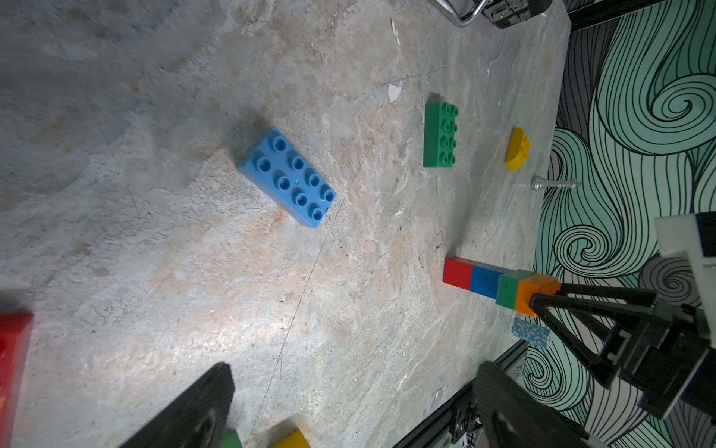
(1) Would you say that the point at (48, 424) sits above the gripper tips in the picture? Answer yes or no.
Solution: No
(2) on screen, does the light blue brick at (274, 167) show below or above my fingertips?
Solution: Above
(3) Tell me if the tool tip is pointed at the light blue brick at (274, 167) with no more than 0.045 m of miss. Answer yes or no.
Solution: No
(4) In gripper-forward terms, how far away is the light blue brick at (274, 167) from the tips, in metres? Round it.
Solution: 0.10 m
